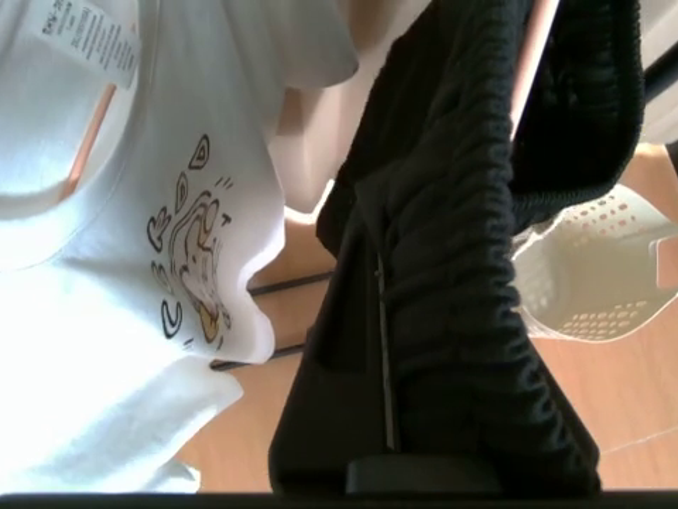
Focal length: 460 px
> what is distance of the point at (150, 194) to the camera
31.6 cm.
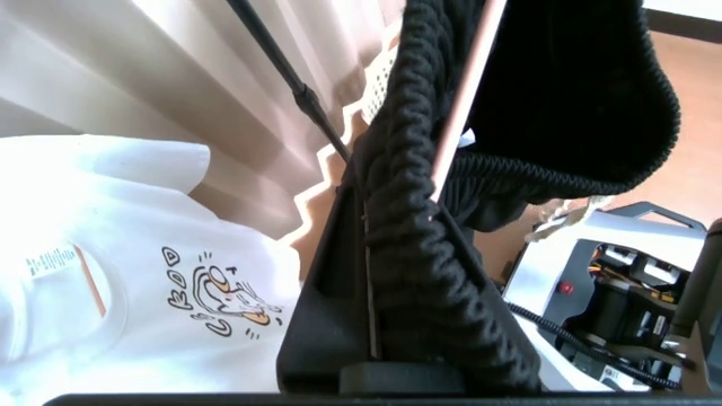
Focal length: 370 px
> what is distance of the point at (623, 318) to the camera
87.3 cm.
